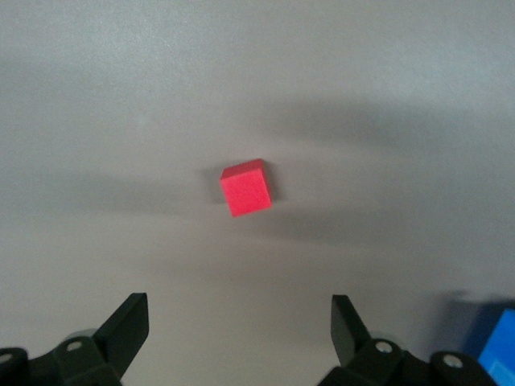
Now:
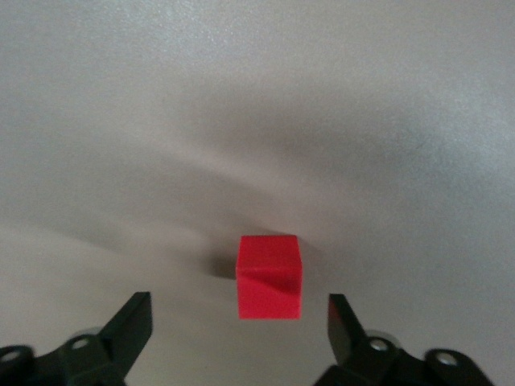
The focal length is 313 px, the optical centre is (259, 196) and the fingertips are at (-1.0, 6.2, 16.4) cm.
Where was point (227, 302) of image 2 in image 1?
[221, 222]
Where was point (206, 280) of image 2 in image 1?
[201, 211]
